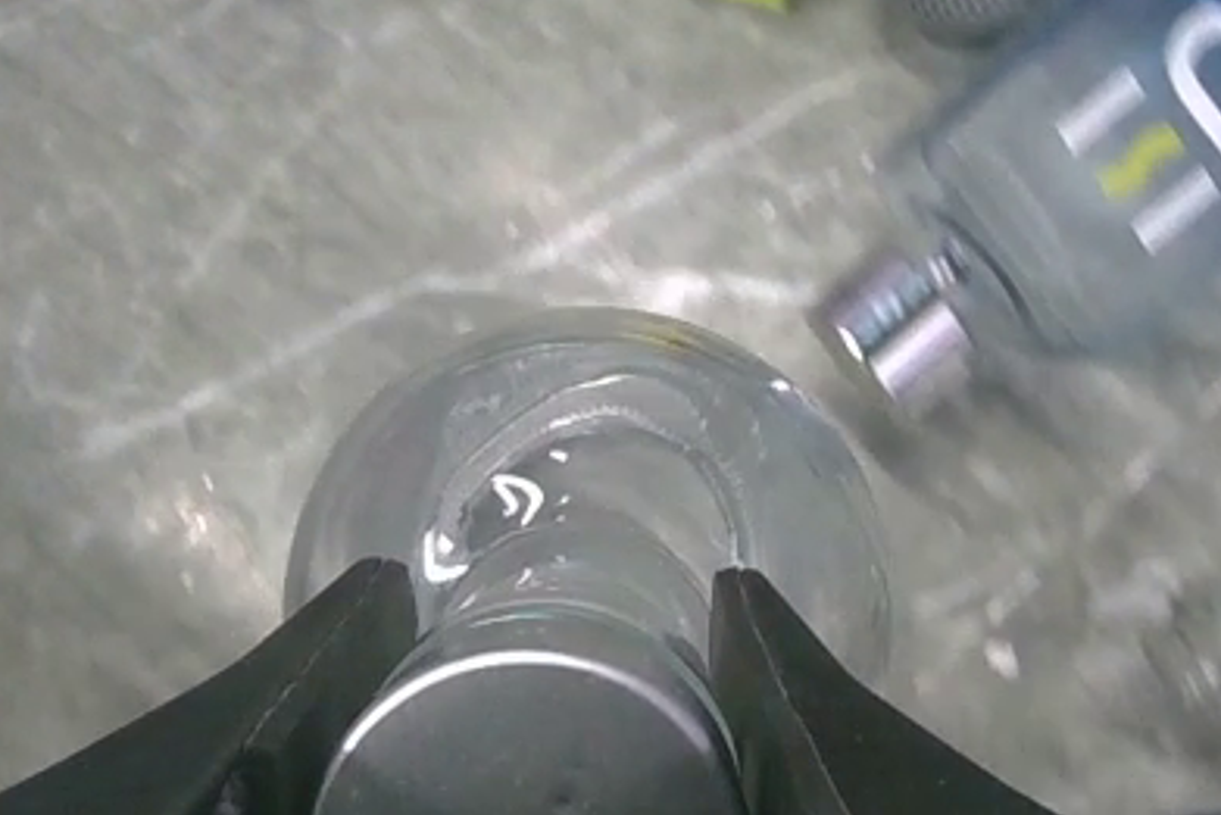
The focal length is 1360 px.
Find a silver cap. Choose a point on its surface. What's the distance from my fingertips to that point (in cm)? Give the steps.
Where the fingertips would meet: at (556, 592), depth ≈ 14.9 cm
Silver cap: at (891, 332), depth ≈ 28.3 cm
Forward = object depth - fingertip depth = 28.3 - 14.9 = 13.4 cm
Right of the fingertips ≈ 6.5 cm
Down from the fingertips ≈ -3.7 cm
Distance = sqrt(forward^2 + right^2 + down^2) = sqrt(13.4^2 + 6.5^2 + (-3.7)^2) = 15.3 cm
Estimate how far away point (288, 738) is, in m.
0.095
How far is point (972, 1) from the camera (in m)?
0.320
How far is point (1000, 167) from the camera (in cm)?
26.5
